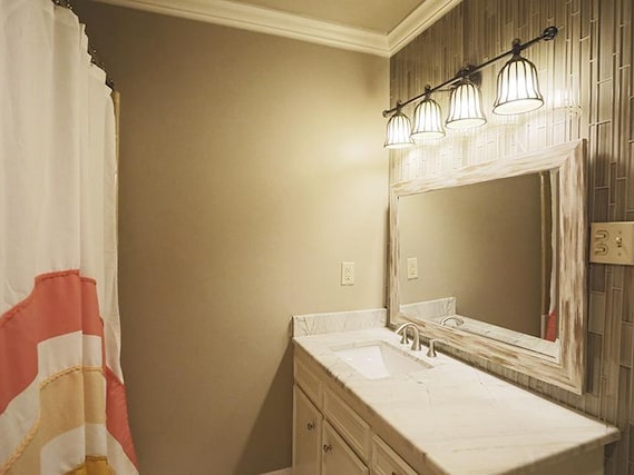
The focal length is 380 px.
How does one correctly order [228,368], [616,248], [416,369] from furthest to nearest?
[228,368] > [416,369] > [616,248]

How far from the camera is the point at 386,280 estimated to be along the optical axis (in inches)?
85.9

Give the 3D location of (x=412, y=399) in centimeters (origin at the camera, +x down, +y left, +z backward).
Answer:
(54, -32, -124)

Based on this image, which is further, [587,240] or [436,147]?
[436,147]

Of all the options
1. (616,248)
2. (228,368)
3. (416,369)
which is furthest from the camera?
(228,368)

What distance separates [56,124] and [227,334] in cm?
121

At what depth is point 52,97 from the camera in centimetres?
101

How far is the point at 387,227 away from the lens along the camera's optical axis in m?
2.18

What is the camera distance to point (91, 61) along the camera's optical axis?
1.31 m

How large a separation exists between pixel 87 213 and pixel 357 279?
137cm

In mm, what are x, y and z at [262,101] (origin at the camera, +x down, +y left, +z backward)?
(-698, 279, -1937)

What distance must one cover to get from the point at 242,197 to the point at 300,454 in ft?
4.30

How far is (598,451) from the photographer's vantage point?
3.44 ft

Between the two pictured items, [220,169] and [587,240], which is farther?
[220,169]

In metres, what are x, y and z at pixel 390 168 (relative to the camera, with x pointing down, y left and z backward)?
(-0.40, -0.43, -2.17)

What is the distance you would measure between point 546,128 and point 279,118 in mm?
1232

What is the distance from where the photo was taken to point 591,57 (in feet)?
3.66

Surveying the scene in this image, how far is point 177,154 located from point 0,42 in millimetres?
1055

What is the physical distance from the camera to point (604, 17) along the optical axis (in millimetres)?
1082

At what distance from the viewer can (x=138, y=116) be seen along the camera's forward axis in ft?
5.76

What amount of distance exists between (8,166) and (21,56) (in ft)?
0.79

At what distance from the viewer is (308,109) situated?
2014 mm
